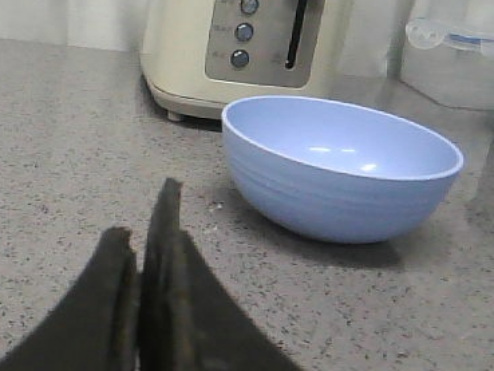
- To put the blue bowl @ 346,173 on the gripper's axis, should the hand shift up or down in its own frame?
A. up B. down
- B
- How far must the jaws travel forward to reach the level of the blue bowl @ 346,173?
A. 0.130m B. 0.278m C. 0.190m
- C
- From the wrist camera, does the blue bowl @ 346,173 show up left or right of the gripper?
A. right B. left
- A
